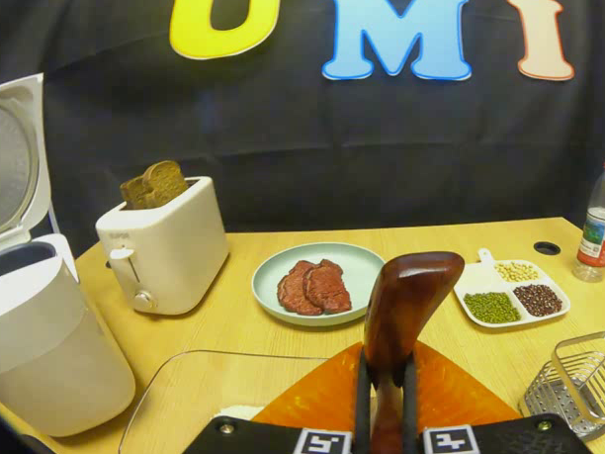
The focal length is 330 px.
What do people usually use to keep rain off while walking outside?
An umbrella or a raincoat.
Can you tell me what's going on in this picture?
A gripper with orange fingers holds a dark brown handle over a wooden table set with a white toaster, a plate of what looks like meat, a divided dish of beans and other kitchen items.
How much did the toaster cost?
I can't tell its price from the photo.
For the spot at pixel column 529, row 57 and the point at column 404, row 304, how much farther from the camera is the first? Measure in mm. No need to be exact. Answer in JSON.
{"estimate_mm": 435}
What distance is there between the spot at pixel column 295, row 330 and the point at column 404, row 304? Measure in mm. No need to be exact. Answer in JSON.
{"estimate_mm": 334}
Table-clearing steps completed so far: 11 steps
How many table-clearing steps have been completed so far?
11 steps
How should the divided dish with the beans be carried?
Keep it level so nothing spills.
